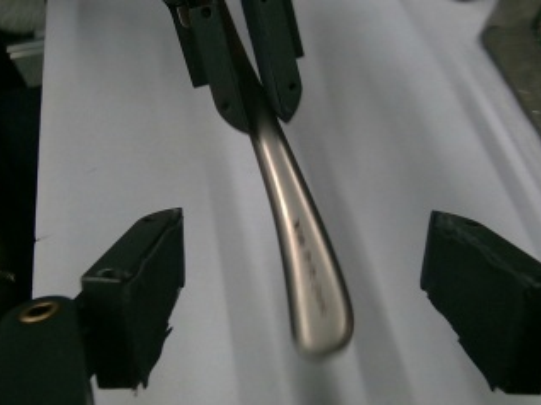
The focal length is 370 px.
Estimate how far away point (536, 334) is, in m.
0.07
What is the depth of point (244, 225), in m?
0.18
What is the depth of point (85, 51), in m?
0.24
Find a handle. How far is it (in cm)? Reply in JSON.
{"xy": [320, 310], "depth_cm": 10.0}
